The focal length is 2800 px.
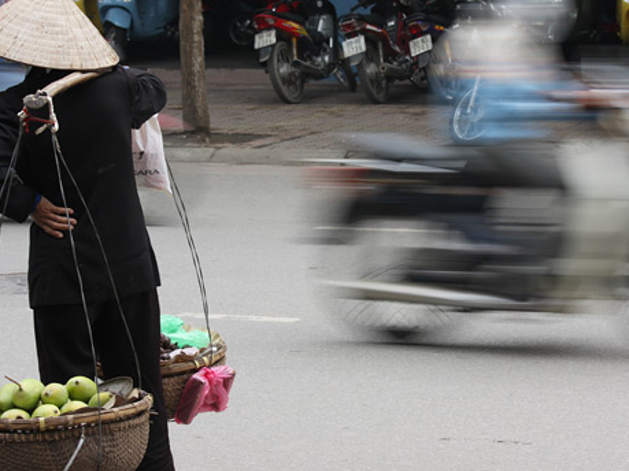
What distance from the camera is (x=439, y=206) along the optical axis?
43.7 ft

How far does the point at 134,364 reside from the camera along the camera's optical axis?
8.02 meters

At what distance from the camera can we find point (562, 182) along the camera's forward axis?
12.9 m

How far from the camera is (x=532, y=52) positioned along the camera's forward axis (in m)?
13.7

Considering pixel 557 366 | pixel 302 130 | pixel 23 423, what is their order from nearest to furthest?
pixel 23 423 → pixel 557 366 → pixel 302 130

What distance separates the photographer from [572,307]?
13026 millimetres

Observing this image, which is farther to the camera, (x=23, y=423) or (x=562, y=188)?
(x=562, y=188)

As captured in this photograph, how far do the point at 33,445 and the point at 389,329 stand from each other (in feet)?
22.8

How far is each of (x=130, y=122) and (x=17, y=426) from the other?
1366 mm

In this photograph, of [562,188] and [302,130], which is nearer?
[562,188]

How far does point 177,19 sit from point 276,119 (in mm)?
11954

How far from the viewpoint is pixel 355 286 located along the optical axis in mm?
13712

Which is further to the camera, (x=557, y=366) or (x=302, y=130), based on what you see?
(x=302, y=130)

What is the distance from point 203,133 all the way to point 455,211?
1636 centimetres

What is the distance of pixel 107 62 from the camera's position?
25.4 ft

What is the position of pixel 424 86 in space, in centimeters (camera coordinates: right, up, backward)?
(140, 190, -3578)

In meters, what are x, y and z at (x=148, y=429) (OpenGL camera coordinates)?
(-0.44, -0.52, -7.49)

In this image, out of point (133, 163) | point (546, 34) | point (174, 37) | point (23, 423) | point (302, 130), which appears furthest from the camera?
point (174, 37)

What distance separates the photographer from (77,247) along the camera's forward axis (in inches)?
309

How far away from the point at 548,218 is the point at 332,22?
21756 millimetres

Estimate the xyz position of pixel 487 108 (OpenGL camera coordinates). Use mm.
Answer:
(827, 607, -13415)

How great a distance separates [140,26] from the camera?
141 ft

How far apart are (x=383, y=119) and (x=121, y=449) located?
24.7 m
